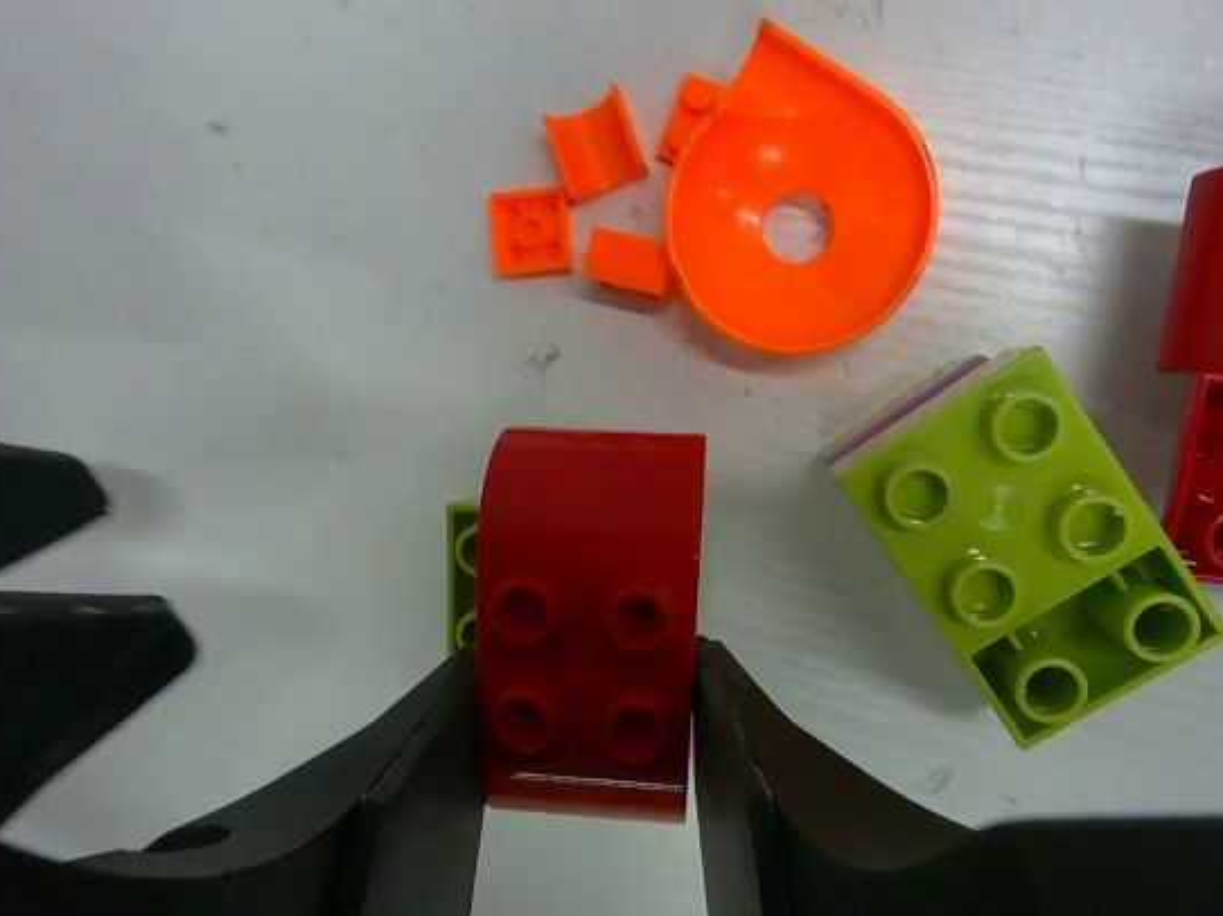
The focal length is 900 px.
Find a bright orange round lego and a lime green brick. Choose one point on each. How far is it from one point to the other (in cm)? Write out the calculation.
Bright orange round lego: pixel (802, 129), depth ≈ 15.6 cm
Lime green brick: pixel (1002, 506), depth ≈ 11.9 cm
Gap across the image ≈ 7.1 cm
Depth gap = 15.6 - 11.9 = 3.7 cm
Distance = √(gap across the image² + depth gap²) = √(7.1² + 3.7²) = 8.0 cm
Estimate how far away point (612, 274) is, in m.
0.167
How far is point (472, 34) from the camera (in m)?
0.177
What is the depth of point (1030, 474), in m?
0.118
